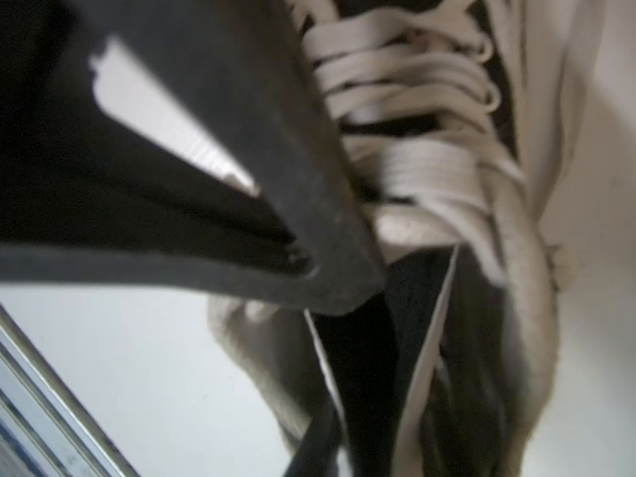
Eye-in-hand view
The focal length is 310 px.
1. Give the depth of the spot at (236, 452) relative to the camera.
I'd say 20.6 centimeters.
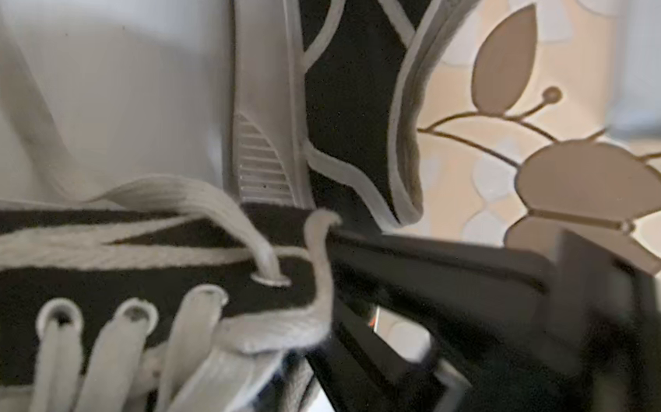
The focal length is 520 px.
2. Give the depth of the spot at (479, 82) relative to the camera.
I'd say 63.0 centimeters.
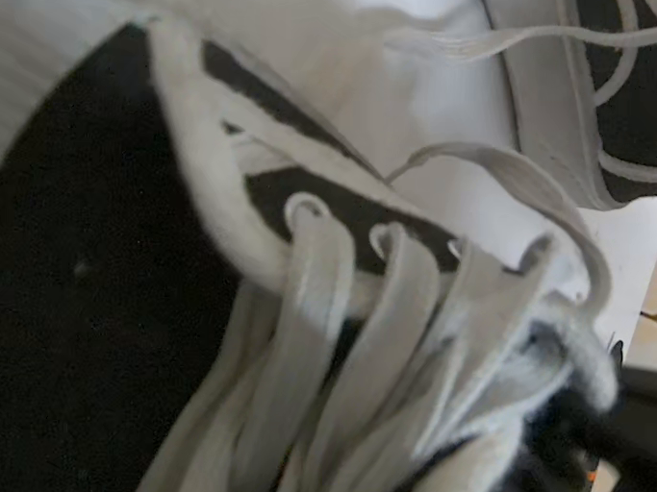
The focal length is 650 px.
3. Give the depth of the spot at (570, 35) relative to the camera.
I'd say 19.9 centimeters.
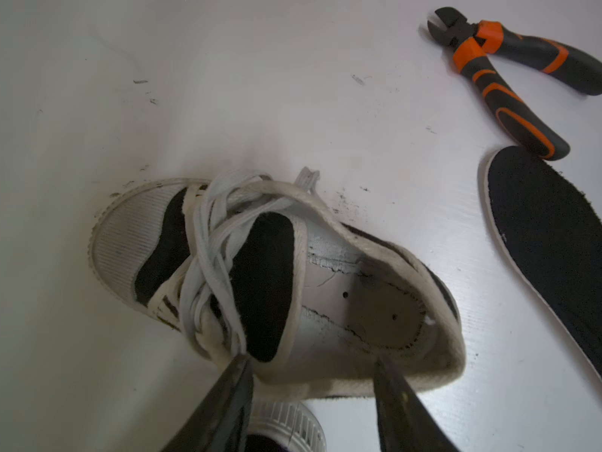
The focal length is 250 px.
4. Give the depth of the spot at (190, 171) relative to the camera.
I'd say 21.2 centimeters.
